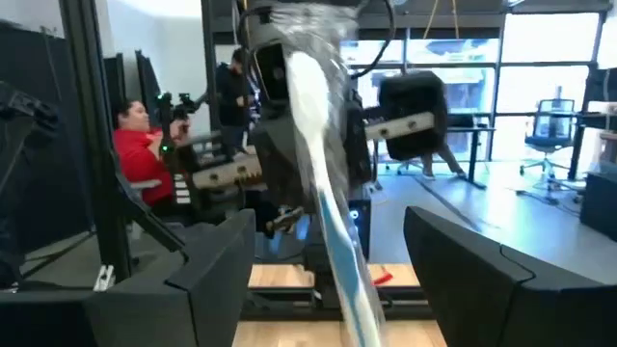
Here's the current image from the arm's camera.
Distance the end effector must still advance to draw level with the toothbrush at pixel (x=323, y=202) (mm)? 31 millimetres
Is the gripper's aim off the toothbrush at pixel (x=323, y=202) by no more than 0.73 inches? yes
